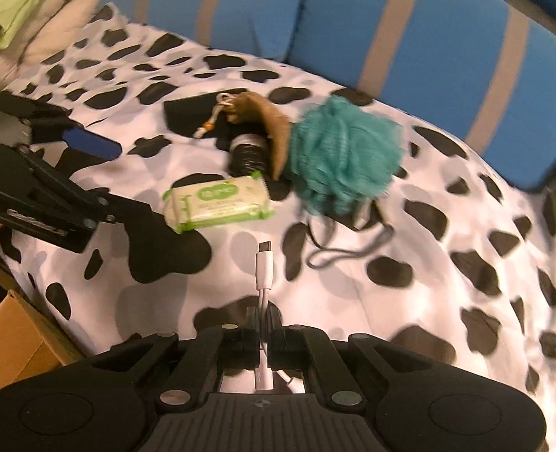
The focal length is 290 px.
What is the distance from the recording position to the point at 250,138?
339mm

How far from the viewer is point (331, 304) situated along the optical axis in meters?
0.251

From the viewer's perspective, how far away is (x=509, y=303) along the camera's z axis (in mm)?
262

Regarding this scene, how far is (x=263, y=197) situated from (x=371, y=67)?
36.0 centimetres

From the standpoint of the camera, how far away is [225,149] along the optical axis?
1.220ft

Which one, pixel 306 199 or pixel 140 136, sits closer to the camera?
pixel 306 199

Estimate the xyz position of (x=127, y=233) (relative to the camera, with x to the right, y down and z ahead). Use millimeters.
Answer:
(-151, 6, 268)

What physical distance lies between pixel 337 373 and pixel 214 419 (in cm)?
3.2

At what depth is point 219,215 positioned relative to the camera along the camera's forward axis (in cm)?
27.8

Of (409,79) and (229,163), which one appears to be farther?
(409,79)

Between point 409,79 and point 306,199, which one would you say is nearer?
point 306,199

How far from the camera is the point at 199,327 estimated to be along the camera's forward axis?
0.227 m

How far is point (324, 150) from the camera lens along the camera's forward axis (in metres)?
0.277

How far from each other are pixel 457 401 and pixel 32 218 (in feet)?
0.582

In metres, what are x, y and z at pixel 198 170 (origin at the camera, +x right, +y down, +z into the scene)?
(-0.095, -0.067, 0.340)

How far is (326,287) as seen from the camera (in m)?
0.261

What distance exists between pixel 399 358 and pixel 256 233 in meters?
0.227
